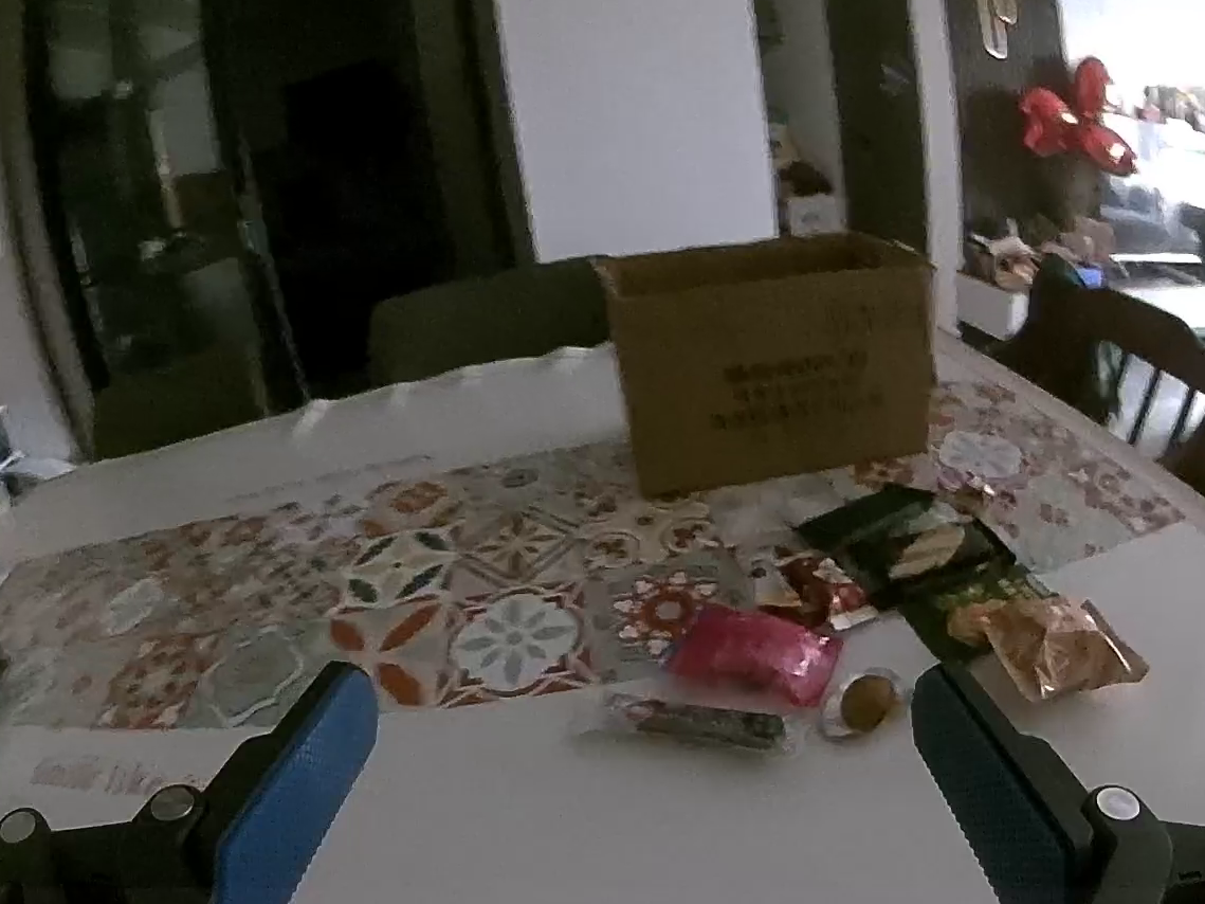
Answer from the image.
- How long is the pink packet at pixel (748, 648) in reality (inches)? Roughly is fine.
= 3
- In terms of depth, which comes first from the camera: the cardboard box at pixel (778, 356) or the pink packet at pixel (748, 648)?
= pink packet
